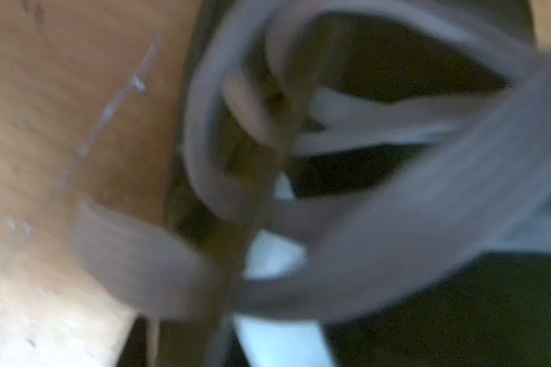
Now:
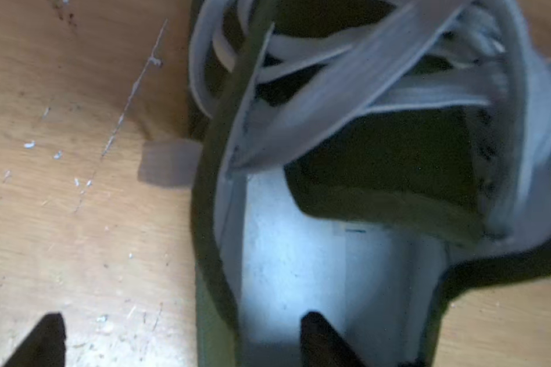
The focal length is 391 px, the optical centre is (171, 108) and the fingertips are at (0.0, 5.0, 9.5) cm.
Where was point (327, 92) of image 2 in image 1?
[422, 206]
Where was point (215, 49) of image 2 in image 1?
[227, 91]
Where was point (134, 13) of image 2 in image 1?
[121, 19]
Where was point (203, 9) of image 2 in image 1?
[219, 31]
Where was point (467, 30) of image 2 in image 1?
out of view
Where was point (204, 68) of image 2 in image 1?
[209, 123]
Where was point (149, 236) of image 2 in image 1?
[97, 310]
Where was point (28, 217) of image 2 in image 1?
out of view
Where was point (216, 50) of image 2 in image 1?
[228, 93]
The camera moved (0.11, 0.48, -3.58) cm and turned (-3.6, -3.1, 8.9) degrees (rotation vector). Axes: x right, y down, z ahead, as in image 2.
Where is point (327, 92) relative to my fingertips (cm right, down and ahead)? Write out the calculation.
In image 1: (422, 206)
Lens distortion: small
Without the rotation = (422, 206) rotated by (3.6, 3.1, -8.9) degrees = (461, 141)
Disparity in x = 461 − 327 = 134 px
Pixels from centre = 461 − 171 = 290 px
Depth = (focal length × move right − pixels from centre × move ahead) ÷ disparity = (391 × 0.11 − 290 × (-3.58)) ÷ 134 = (43.01 − (-1038.2)) ÷ 134 = 1081.21 ÷ 134 = 8.1 cm
Right of the camera = (x − centre x) × depth ÷ focal length = (327 − 171) × 8.1 ÷ 391 = 3.2 cm
Down from the camera = (y − centre y) × depth ÷ focal length = (92 − 108) × 8.1 ÷ 391 = -0.3 cm
From the fingertips = (right, down, depth) − fingertips = (3.2, -0.3, 8.1) − (0.0, 5.0, 9.5) = (3.2, -5.3, -1.4) cm
Between the fingers? no
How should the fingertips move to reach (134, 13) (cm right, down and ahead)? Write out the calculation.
In image 1: (121, 19)
Lens distortion: small
Without the rotation = (121, 19) rotated by (3.6, 3.1, -8.9) degrees = (127, 1)
Disparity in y = 1 − 13 = -12 px
Pixels from centre = 1 − 108 = -107 px
Depth = (focal length × move down − pixels from centre × move ahead) ÷ disparity = (391 × 0.48 − (-107) × (-3.58)) ÷ (-12) = (187.68 − 383.06) ÷ (-12) = -195.38 ÷ (-12) = 16.3 cm
Right of the camera ≈ -1.5 cm
Down from the camera ≈ -3.7 cm
From the fingertips = (right, down, depth) − fingertips = (-1.5, -3.7, 16.3) − (0.0, 5.0, 9.5) = (-1.5, -8.7, 6.8) cm
Between the fingers? no
